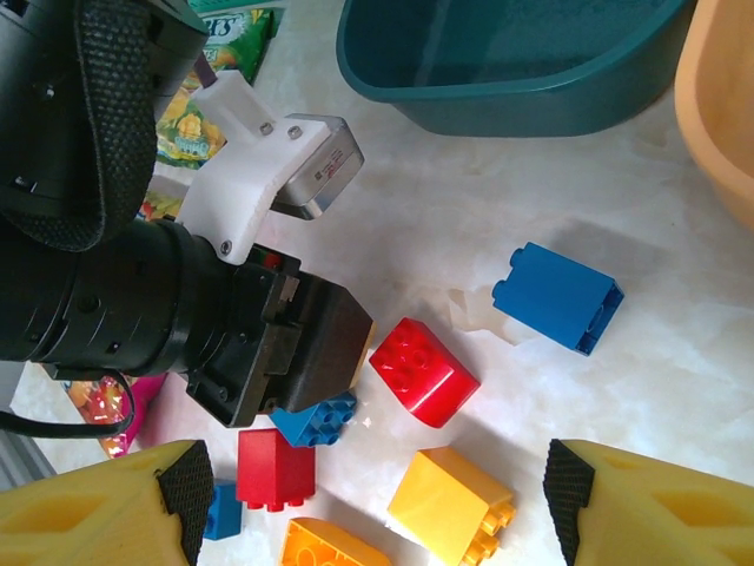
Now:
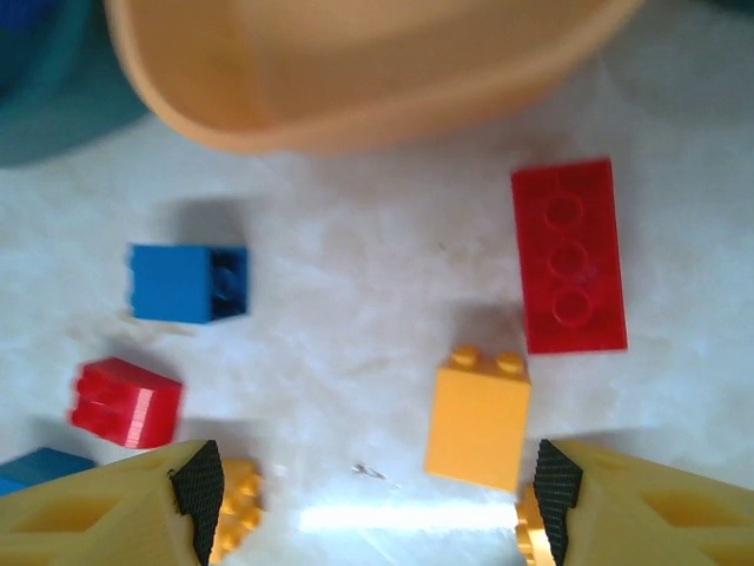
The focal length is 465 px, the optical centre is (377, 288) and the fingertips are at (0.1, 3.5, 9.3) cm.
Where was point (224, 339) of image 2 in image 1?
[545, 364]
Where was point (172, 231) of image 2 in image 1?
[546, 244]
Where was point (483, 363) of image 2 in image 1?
out of view
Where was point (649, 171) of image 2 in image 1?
out of view
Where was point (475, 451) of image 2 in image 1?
out of view
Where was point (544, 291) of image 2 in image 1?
out of view
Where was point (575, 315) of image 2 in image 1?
out of view
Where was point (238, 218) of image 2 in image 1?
[626, 261]
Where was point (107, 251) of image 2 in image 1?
[470, 233]
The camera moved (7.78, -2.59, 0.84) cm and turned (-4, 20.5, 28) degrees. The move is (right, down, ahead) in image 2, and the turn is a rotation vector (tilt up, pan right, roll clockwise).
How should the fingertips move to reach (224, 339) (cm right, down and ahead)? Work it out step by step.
Match in image 1: (545, 364)
Lens distortion: small
Without the rotation = (545, 364) rotated by (4, -20.5, -28) degrees = (385, 285)
Disparity in x = 385 - 224 = 161 px
Pixels from centre = 385 - 377 = 8 px
Depth = (focal length * move right - pixels from centre * move ahead) / disparity = (465 * 7.78 - 8 * 0.84) / 161 = (3617.7 - 6.72) / 161 = 3610.98 / 161 = 22.4 cm
Right of the camera = (x - centre x) * depth / focal length = (224 - 377) * 22.4 / 465 = -7.4 cm
Down from the camera = (y - centre y) * depth / focal length = (339 - 288) * 22.4 / 465 = 2.5 cm
From the fingertips = (right, down, depth) - fingertips = (-7.4, 2.5, 22.4) - (0.1, 3.5, 9.3) = (-7.5, -1.0, 13.1) cm
Is that point where the fingertips would close? no
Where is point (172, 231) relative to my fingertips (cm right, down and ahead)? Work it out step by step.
Match in image 1: (546, 244)
Lens distortion: small
Without the rotation = (546, 244) rotated by (4, -20.5, -28) degrees = (334, 182)
Disparity in x = 334 - 172 = 162 px
Pixels from centre = 334 - 377 = -43 px
Depth = (focal length * move right - pixels from centre * move ahead) / disparity = (465 * 7.78 - (-43) * 0.84) / 162 = (3617.7 - (-36.12)) / 162 = 3653.82 / 162 = 22.6 cm
Right of the camera = (x - centre x) * depth / focal length = (172 - 377) * 22.6 / 465 = -10.0 cm
Down from the camera = (y - centre y) * depth / focal length = (231 - 288) * 22.6 / 465 = -2.8 cm
From the fingertips = (right, down, depth) - fingertips = (-10.0, -2.8, 22.6) - (0.1, 3.5, 9.3) = (-10.1, -6.3, 13.3) cm
Is that point where the fingertips would close? no
